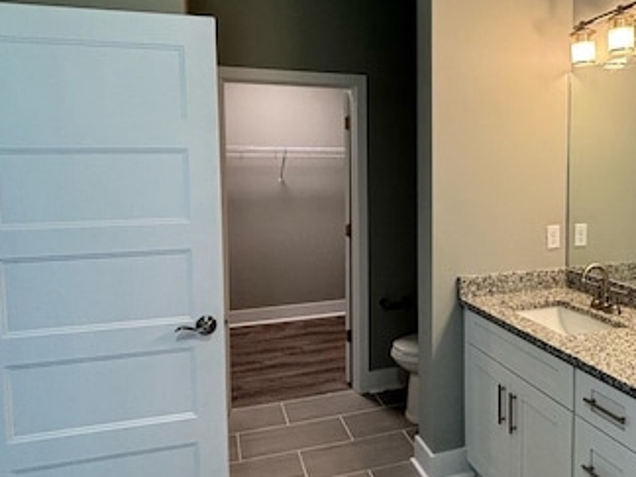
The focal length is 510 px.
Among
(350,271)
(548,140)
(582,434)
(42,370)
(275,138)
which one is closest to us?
(582,434)

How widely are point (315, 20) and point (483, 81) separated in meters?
1.39

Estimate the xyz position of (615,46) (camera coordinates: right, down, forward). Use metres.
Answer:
(1.28, -0.83, 1.98)

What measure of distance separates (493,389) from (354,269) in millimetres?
1489

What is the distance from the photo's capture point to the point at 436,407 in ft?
8.18

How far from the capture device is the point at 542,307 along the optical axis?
2238 millimetres

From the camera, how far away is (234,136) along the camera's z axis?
5.25 meters

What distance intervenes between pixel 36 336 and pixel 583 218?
7.71 ft

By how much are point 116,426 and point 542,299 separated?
5.98 ft

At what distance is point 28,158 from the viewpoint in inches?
73.4

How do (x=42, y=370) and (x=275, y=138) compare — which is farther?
(x=275, y=138)

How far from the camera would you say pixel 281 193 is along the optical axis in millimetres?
5413

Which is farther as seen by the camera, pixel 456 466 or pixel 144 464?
pixel 456 466

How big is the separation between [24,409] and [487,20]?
240 centimetres

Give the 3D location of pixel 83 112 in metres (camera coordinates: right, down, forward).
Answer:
(-0.78, -0.44, 1.87)

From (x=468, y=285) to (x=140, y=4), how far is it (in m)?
1.83

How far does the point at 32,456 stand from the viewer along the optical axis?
199 centimetres

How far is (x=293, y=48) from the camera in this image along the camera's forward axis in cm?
320

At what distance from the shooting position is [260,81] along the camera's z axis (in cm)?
322

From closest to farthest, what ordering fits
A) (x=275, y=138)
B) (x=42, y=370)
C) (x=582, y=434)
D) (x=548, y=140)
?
(x=582, y=434), (x=42, y=370), (x=548, y=140), (x=275, y=138)

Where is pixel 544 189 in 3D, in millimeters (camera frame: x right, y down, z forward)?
(1144, -249, 2410)

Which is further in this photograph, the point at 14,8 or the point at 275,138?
the point at 275,138

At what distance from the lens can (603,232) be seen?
91.1 inches
